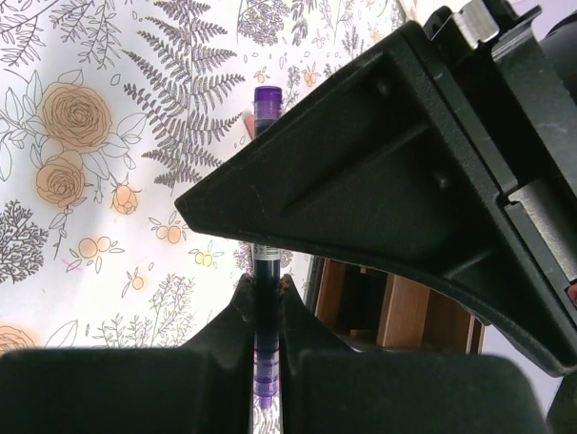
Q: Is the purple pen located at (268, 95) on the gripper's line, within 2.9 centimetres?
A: no
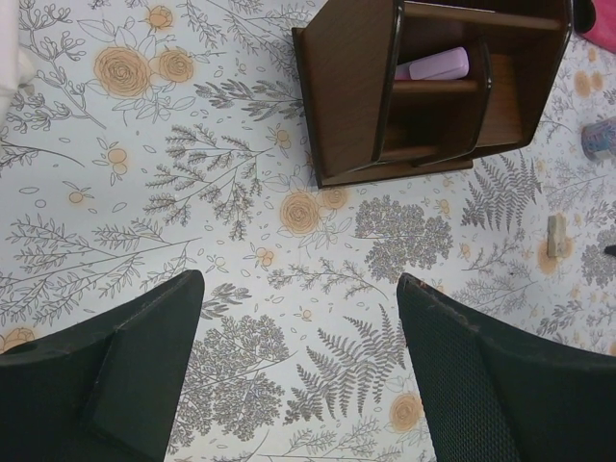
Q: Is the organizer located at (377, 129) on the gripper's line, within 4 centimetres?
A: no
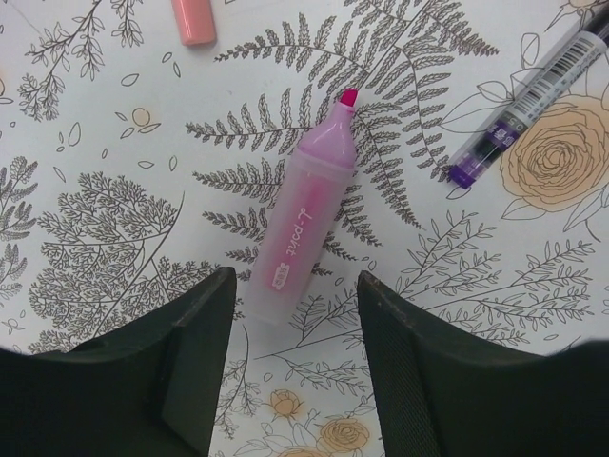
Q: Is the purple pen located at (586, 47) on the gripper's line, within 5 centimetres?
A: no
